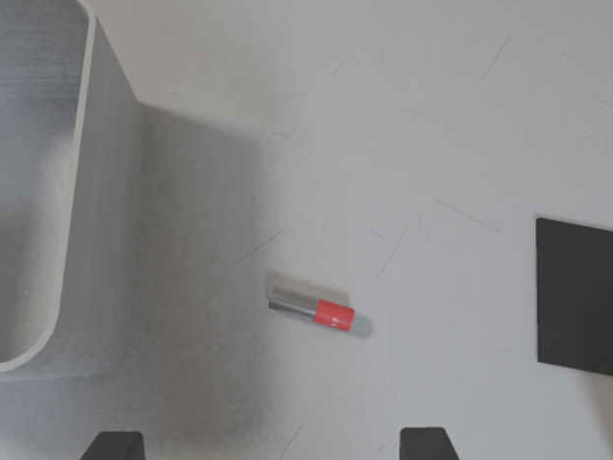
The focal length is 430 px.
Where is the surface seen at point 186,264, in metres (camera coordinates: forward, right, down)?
(0.270, -0.075, 0.021)

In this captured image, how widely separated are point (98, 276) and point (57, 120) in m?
0.143

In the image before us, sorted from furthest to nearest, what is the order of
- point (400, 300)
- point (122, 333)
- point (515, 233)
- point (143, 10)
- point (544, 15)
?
point (544, 15) > point (143, 10) > point (515, 233) > point (400, 300) > point (122, 333)

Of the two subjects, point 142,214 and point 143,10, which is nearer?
point 142,214

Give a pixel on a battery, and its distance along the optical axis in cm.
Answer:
(311, 308), 25.2 cm

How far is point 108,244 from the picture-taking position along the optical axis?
0.225 m

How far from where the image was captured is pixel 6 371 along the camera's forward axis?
0.534ft

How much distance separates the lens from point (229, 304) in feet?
0.864

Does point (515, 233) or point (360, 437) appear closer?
point (360, 437)

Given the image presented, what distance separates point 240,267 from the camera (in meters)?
0.271

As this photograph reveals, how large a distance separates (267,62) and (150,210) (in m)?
0.142

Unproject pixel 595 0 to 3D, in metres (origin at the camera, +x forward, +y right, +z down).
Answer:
(0.371, 0.250, -0.198)

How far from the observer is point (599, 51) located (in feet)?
1.155

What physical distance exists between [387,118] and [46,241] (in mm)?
242

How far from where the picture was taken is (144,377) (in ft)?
0.809

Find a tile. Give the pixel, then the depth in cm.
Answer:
(579, 296), 27.7 cm

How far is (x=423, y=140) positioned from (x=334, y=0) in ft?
0.464

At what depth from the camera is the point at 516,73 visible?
13.31 inches

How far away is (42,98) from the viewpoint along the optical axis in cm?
29.7
